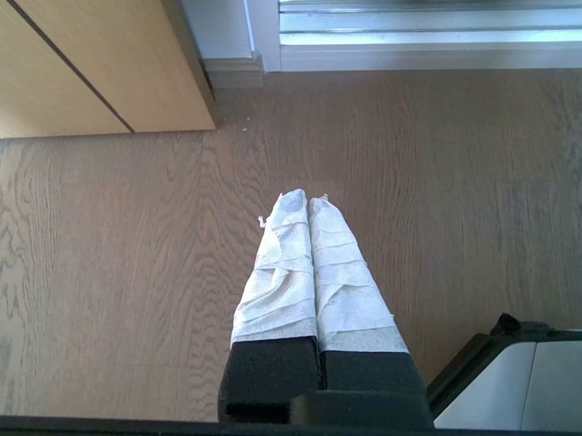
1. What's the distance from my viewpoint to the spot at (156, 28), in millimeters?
Approximately 453 mm.
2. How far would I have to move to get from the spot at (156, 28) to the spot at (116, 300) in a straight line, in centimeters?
About 45.3 cm apart.
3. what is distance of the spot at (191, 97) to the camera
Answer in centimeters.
Around 60.9 cm.
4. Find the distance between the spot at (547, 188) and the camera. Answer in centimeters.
Maybe 72.6 cm.
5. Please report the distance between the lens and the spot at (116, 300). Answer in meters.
It's roughly 0.674 m from the lens.
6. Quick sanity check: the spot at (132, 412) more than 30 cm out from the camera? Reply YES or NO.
YES
